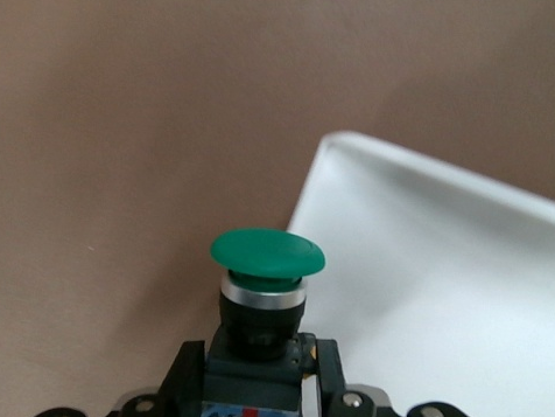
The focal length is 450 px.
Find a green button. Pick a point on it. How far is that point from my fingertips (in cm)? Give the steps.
Where the fingertips would meet: at (258, 363), depth ≈ 16.4 cm
Green button: at (264, 258), depth ≈ 14.6 cm
Forward = object depth - fingertip depth = 14.6 - 16.4 = -1.8 cm
Right of the fingertips ≈ 0.3 cm
Down from the fingertips ≈ -4.1 cm
Straight-line distance = √(forward² + right² + down²) = √((-1.8)² + 0.3² + (-4.1)²) = 4.5 cm
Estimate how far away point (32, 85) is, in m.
0.268
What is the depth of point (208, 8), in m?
0.257
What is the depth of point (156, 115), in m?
0.267
